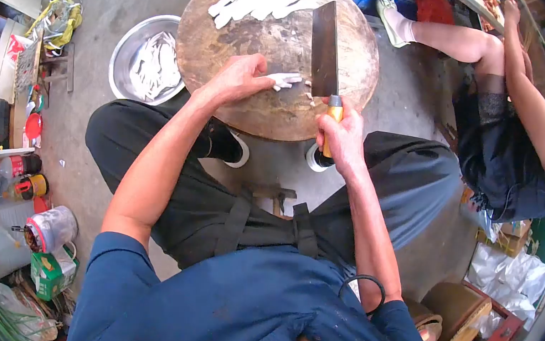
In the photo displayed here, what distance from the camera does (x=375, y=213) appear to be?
0.309 metres

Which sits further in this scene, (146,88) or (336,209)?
(146,88)

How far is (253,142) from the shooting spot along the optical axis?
77.1 cm

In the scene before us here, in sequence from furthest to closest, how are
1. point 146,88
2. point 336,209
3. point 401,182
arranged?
point 146,88 > point 336,209 > point 401,182

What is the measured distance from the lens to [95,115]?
0.817 feet

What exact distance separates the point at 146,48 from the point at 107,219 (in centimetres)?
71.2

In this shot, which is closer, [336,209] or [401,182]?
[401,182]

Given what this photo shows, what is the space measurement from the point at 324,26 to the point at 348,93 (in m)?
0.164

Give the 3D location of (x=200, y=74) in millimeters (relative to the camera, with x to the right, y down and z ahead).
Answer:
(-138, -191, 386)

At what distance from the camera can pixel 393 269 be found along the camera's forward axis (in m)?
0.294

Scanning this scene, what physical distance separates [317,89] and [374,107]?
1.809 feet

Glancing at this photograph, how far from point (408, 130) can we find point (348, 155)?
719mm

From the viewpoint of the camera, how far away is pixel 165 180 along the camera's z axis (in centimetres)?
27.2

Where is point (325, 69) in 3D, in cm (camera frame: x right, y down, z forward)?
(9.3, -17.0, 33.8)

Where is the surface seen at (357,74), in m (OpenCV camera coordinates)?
(0.195, -0.214, 0.433)

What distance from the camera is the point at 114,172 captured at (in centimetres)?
25.7

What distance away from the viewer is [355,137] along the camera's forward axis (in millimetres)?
308

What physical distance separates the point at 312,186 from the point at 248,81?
53.5 cm

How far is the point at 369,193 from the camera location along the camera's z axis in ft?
1.018

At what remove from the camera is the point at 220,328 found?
0.546 feet

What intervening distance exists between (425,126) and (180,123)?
1016 millimetres

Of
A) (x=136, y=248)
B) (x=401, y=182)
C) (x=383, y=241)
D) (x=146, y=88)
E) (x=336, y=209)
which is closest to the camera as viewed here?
(x=136, y=248)

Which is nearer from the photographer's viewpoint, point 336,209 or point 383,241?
point 383,241
